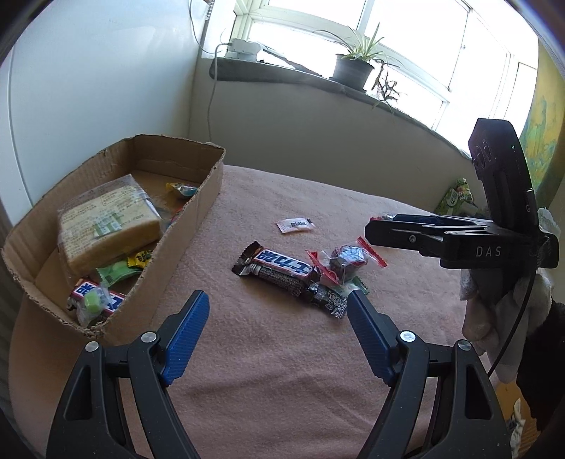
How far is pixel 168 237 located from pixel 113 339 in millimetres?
82

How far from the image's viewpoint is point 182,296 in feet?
0.553

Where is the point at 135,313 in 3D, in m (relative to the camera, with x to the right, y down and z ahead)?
(-0.092, 0.052, 0.106)

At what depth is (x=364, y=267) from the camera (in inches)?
10.02

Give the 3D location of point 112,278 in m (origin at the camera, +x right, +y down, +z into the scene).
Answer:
(-0.139, 0.039, 0.134)

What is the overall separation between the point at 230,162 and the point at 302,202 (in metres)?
0.489

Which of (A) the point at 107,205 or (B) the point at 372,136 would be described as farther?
(B) the point at 372,136

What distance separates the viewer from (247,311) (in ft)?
0.572

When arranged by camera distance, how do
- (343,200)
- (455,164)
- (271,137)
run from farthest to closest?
(455,164) → (271,137) → (343,200)

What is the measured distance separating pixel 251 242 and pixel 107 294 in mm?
158

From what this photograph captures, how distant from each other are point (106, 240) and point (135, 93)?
311mm

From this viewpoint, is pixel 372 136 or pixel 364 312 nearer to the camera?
pixel 364 312

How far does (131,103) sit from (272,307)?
1.346ft

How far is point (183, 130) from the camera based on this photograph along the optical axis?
0.602 m

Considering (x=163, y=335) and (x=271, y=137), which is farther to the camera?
(x=271, y=137)

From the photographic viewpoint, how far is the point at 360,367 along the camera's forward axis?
15.4 cm

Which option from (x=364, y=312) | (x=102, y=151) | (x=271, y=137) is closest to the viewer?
(x=364, y=312)

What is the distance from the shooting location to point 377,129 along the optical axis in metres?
0.666

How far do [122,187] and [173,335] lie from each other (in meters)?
0.186

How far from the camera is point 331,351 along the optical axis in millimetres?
163

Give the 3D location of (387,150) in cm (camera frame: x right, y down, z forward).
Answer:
(39.9, -30.1, 72.0)

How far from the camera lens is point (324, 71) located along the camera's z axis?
3.479ft

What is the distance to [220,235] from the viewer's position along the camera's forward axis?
0.235 m
